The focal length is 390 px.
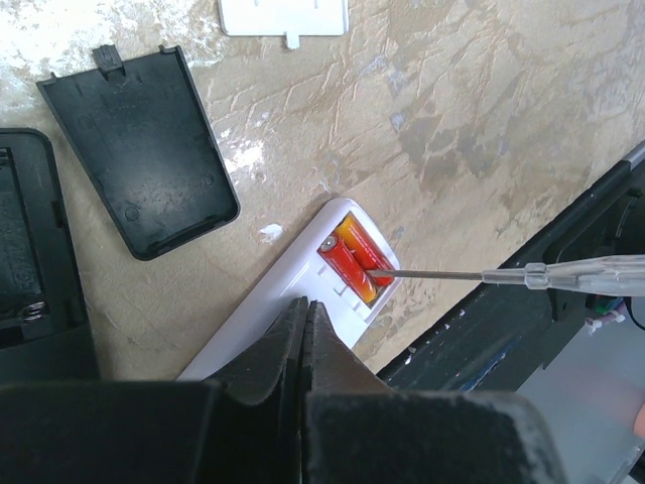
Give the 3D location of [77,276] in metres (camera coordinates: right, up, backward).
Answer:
(-0.074, -0.009, -0.114)

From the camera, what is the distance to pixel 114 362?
0.135m

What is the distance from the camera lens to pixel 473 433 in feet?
0.104

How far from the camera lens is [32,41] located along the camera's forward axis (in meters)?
0.101

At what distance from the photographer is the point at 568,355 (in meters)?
0.353

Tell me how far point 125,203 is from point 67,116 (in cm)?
2.7

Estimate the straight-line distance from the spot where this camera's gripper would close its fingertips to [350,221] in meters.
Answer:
0.040

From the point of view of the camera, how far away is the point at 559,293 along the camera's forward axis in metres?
0.298

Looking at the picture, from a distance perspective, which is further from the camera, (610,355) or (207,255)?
(610,355)

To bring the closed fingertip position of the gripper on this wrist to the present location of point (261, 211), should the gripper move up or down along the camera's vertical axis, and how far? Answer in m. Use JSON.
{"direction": "up", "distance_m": 0.038}

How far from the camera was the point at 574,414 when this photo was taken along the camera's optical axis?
0.409m

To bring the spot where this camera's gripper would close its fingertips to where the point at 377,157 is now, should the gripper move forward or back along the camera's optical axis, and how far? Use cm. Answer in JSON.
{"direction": "forward", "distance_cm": 2.8}

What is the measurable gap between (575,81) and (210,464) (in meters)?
0.304

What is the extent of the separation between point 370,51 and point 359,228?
72mm

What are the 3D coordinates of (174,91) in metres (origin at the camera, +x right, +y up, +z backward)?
(-0.047, 0.047, -0.119)

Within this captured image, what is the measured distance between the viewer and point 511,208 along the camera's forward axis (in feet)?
0.819

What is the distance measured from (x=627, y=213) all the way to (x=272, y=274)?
30.1 centimetres

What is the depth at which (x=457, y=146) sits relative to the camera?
0.205 m

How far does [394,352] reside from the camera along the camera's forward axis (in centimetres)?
22.2

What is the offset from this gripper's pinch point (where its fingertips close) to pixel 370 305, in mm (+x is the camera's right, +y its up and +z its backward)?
(27, -3, -30)

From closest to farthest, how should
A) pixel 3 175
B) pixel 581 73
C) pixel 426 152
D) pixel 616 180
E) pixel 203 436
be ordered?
pixel 203 436, pixel 3 175, pixel 426 152, pixel 581 73, pixel 616 180

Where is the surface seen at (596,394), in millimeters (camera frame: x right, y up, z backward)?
(296, -166, -431)

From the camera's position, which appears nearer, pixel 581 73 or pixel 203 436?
pixel 203 436

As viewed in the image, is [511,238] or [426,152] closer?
[426,152]

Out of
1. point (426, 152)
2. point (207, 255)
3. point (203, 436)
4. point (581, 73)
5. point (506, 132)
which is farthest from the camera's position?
point (581, 73)

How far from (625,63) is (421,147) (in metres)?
0.212

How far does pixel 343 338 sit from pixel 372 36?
0.126m
